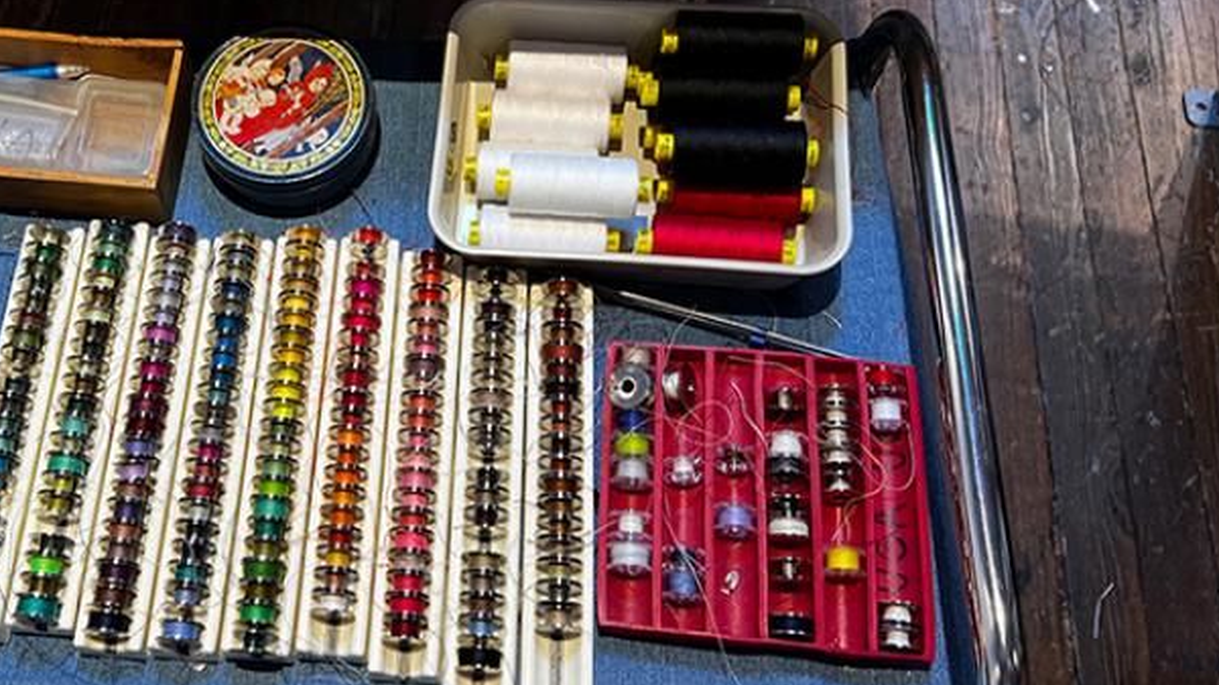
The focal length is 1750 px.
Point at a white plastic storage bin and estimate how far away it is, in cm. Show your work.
Position in the image: (640, 41)
Edge pixels: (445, 82), (848, 196)
Apparent size = √((848 − 445)² + (196 − 82)²) = 419 px
Actual size ≈ 19.8 cm
Distance = focal length × actual size ÷ apparent size = 1750 × 19.8 ÷ 419 = 82.7 cm
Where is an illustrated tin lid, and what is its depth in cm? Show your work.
Position in the image: (287, 120)
Edge pixels: (210, 57), (360, 179)
Apparent size = √((360 − 210)² + (179 − 57)²) = 193 px
Actual size ≈ 9.2 cm
Distance = focal length × actual size ÷ apparent size = 1750 × 9.2 ÷ 193 = 83.4 cm
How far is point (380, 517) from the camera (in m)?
0.78
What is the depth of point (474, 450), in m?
0.78
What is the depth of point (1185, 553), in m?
1.08
